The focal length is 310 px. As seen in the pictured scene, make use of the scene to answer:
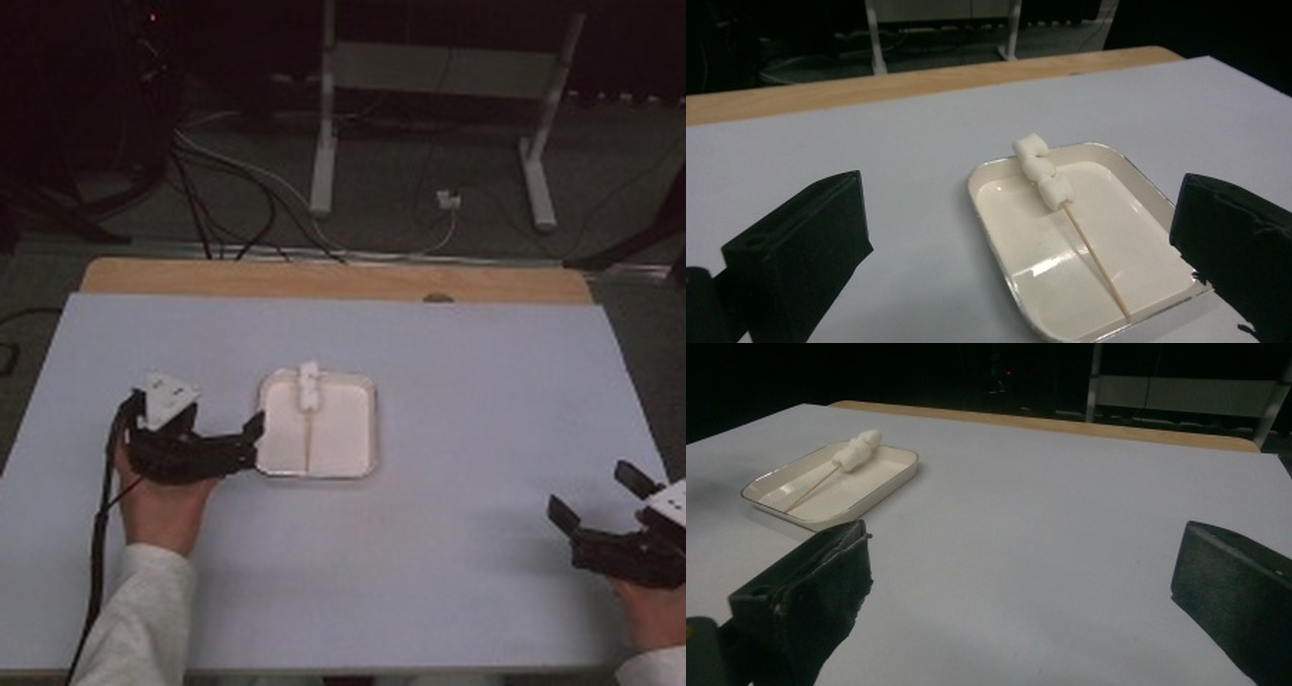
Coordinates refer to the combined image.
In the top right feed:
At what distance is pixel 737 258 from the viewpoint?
5.5cm

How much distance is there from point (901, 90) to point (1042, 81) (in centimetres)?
18.3

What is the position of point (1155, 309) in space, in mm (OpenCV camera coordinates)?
(104, 86, 191)

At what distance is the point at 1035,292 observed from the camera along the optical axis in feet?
0.650

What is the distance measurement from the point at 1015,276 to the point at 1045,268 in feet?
0.074

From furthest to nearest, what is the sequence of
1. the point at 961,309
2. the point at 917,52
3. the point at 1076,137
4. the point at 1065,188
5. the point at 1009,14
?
the point at 917,52, the point at 1009,14, the point at 1076,137, the point at 1065,188, the point at 961,309

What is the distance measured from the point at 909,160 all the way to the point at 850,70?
1.579 metres

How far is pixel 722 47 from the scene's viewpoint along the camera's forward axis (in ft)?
3.712

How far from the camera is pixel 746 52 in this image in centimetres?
145.2

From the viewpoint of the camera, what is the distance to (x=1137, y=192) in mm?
264

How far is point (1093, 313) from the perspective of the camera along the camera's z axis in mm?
192

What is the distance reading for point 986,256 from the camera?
0.710ft

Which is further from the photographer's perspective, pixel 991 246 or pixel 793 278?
pixel 991 246

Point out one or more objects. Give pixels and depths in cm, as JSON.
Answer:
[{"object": "tray", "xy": [1001, 215], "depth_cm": 24.0}, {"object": "marshmallow skewer", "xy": [1055, 191], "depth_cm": 23.8}]

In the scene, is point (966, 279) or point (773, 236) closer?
point (773, 236)

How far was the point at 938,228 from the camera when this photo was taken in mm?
229

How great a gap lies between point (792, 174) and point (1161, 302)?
0.292 metres

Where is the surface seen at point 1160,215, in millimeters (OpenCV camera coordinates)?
(139, 36, 248)
